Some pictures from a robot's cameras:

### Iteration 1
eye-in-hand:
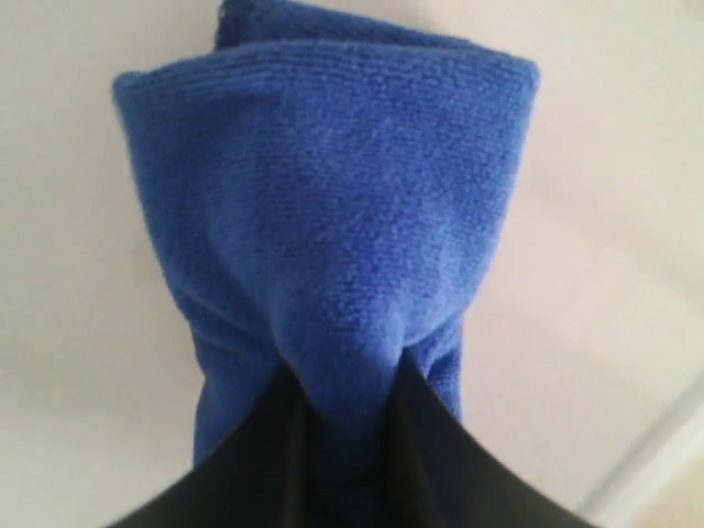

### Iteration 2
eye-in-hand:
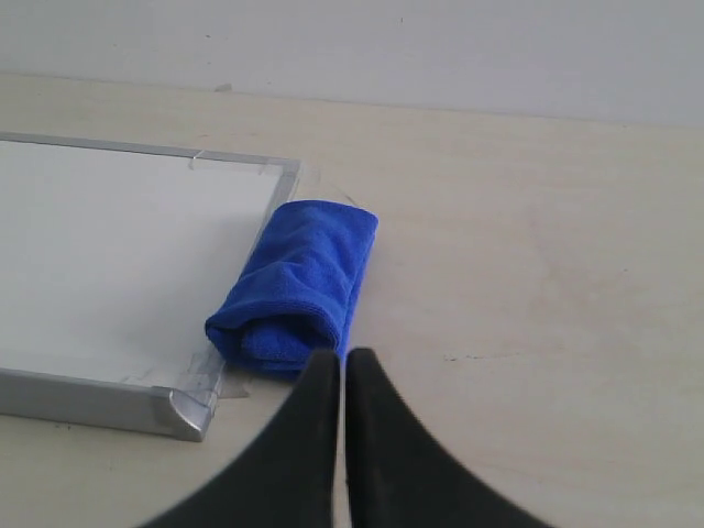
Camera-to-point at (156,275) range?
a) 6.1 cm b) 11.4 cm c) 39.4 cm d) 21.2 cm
c
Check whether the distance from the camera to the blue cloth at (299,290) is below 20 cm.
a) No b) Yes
a
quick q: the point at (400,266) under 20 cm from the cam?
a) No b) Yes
a
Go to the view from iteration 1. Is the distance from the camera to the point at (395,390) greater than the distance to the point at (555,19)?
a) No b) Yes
a
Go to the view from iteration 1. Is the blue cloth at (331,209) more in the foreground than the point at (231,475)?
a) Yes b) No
b
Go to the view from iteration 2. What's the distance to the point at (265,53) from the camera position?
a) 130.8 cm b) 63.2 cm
b
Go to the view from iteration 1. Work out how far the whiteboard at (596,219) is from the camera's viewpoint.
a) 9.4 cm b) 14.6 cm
b
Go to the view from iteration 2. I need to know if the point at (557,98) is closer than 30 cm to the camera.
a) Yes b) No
b
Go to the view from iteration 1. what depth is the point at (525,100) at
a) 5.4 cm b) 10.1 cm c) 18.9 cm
b
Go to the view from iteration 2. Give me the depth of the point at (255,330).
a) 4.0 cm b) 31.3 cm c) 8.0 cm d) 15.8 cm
b
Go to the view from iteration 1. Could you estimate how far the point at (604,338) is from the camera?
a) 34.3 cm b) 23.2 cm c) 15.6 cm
c
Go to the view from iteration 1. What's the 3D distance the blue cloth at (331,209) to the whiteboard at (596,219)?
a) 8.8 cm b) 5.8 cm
a
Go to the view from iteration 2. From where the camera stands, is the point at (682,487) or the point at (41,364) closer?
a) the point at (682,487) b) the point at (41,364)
a
